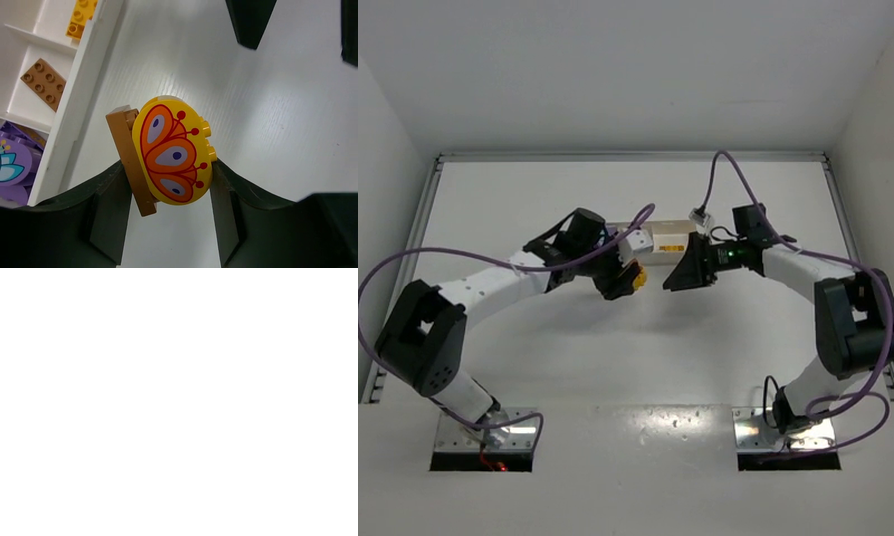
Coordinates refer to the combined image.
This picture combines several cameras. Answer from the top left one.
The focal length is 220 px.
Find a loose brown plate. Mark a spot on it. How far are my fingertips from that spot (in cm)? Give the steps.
Where the fingertips would meet: pixel (171, 161), depth: about 14.9 cm
Loose brown plate: pixel (45, 83), depth: about 23.4 cm
Ahead = object depth - fingertip depth = 23.4 - 14.9 = 8.5 cm
Right of the fingertips: about -13.9 cm
Down from the fingertips: about -7.3 cm
Straight-line distance = sqrt(ahead^2 + right^2 + down^2) = sqrt(8.5^2 + (-13.9)^2 + (-7.3)^2) = 17.9 cm
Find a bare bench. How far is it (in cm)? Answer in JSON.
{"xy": [268, 111], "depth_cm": 25.8}
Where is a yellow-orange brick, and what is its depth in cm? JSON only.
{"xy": [79, 19], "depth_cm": 22.5}
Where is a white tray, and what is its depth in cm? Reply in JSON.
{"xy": [84, 83], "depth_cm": 21.5}
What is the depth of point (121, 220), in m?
0.114
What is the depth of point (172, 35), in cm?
25.3
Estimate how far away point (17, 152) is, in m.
0.190
